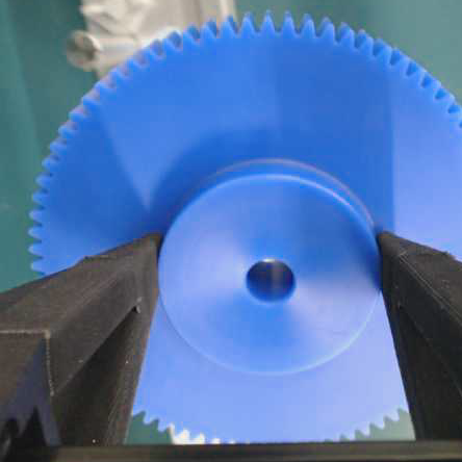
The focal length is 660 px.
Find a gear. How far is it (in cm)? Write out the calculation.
Position in the image: (265, 146)
Endpoints: (148, 48), (404, 406)
Span in pixels = √((404 − 148)² + (406 − 48)²) = 440 px
True span ≈ 11.3 cm
Distance from the camera = focal length × true span ÷ span in pixels = 660 × 11.3 ÷ 440 = 17.0 cm
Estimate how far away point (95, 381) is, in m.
0.130
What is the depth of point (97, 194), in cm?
16.4
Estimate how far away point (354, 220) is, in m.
0.154
